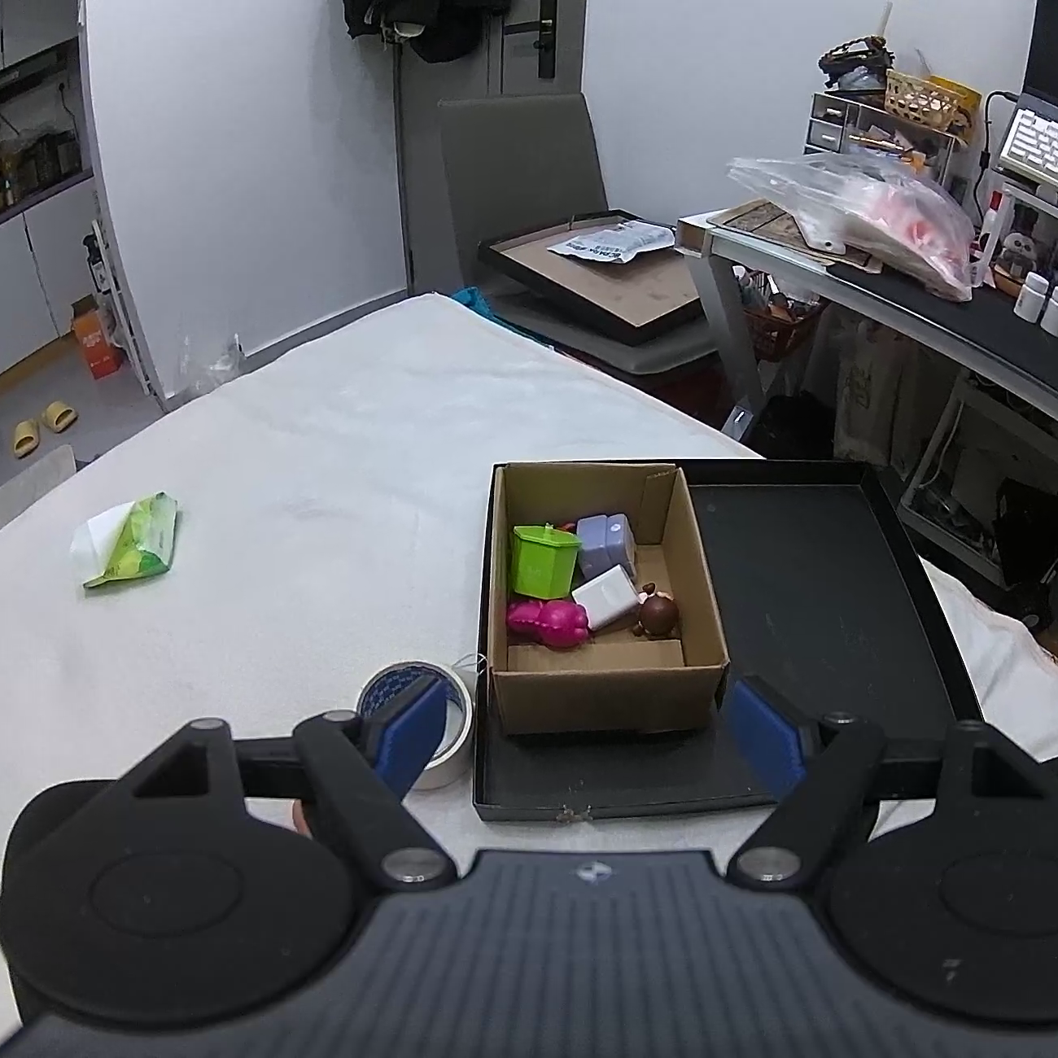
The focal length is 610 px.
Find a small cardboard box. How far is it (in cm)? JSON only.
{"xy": [607, 603], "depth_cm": 45.7}
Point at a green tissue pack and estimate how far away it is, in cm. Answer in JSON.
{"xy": [133, 552], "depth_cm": 46.6}
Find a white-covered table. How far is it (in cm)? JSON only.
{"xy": [314, 489], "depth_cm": 57.4}
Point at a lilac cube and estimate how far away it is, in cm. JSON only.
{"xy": [597, 545], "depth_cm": 47.6}
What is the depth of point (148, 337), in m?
1.204
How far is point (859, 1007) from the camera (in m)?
0.037
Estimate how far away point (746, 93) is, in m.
0.803
